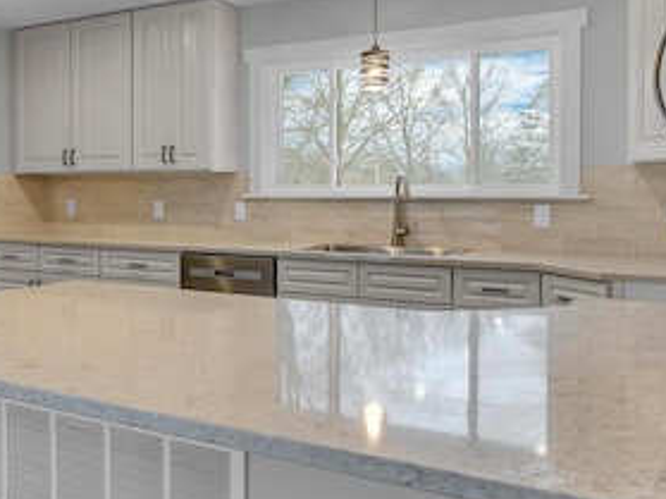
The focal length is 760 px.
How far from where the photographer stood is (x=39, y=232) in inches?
205

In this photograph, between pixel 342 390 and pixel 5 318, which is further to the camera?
pixel 5 318

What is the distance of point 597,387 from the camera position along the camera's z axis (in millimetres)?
1177

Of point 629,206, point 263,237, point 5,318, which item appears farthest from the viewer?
point 263,237

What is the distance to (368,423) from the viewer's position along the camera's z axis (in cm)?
93

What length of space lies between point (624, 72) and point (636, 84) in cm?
55

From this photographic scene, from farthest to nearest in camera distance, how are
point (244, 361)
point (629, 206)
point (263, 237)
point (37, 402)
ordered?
point (263, 237) → point (629, 206) → point (244, 361) → point (37, 402)

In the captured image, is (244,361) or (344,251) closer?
(244,361)

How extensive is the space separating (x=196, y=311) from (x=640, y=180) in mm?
2801

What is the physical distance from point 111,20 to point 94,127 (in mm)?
691

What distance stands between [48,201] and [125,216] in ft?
2.36

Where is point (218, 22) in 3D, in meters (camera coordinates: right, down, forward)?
(-0.69, -1.35, 4.39)

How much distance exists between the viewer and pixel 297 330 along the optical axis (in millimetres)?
1507

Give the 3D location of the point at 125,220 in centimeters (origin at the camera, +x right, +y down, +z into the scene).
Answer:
(-145, -20, 510)

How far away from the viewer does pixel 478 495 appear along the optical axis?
79cm

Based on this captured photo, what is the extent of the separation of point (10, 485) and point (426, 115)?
323 centimetres

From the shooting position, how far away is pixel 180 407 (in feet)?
3.17

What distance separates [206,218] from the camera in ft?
15.9

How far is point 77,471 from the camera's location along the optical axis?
152cm

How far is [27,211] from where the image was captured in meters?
5.23

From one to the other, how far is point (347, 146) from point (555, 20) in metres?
1.27

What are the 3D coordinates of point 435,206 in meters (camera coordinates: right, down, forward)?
(0.53, -0.24, 4.27)

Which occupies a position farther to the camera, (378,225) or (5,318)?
(378,225)
